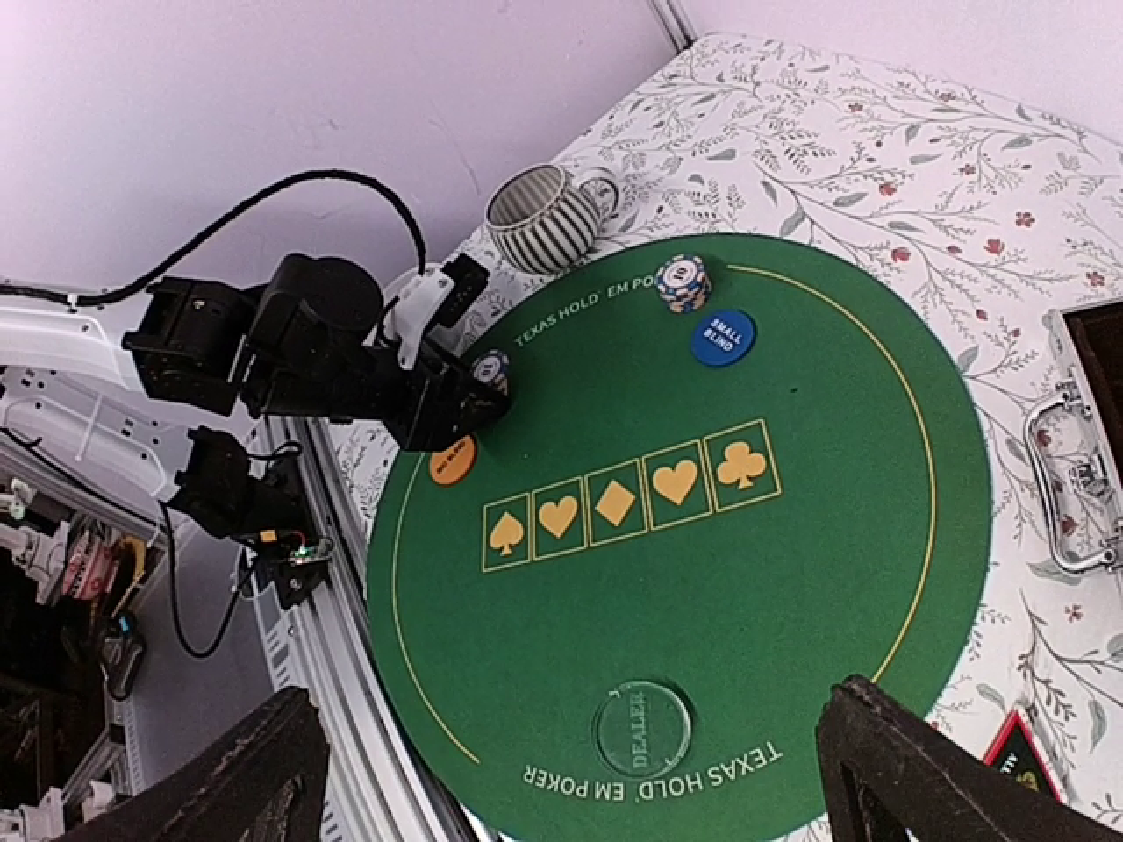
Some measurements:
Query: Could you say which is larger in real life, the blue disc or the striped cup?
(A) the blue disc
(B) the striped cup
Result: (B) the striped cup
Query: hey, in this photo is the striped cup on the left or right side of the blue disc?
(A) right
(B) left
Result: (B) left
